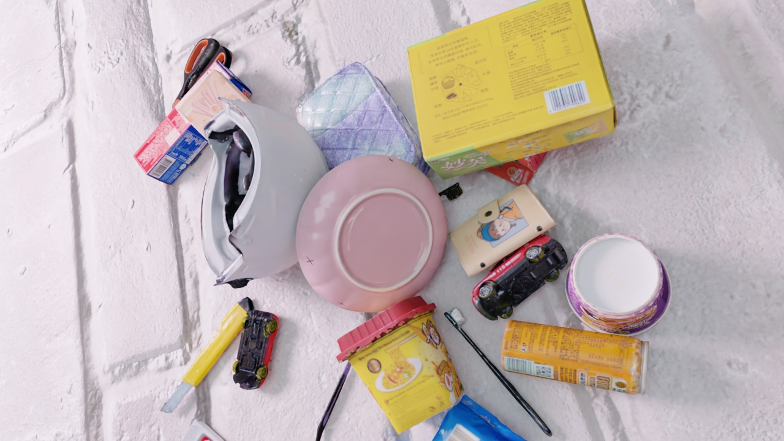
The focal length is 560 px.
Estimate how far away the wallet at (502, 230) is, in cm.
66.8
